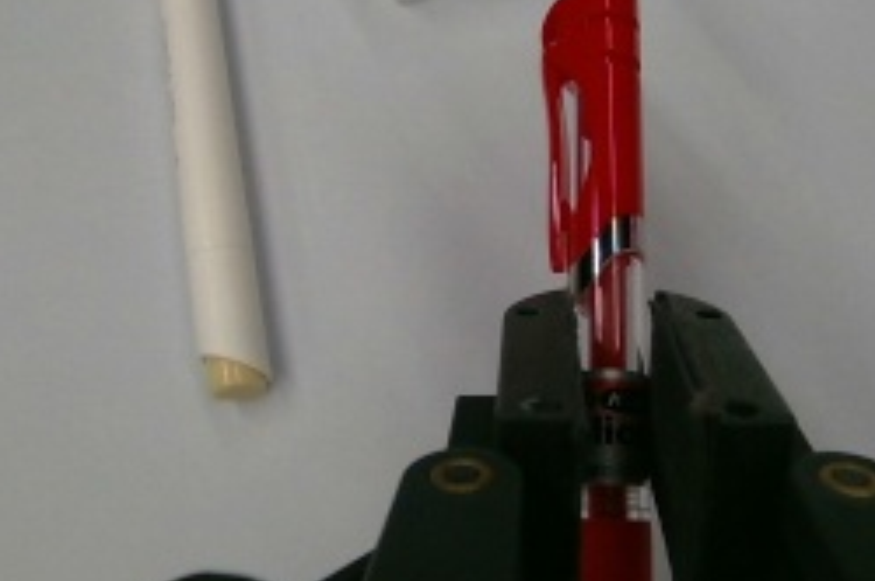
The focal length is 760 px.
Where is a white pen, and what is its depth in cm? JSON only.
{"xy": [211, 190], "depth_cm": 15.5}
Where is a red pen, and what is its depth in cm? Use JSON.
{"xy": [589, 33], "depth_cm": 10.0}
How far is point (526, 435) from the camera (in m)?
0.073
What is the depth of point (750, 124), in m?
0.171
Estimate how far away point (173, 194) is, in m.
0.166
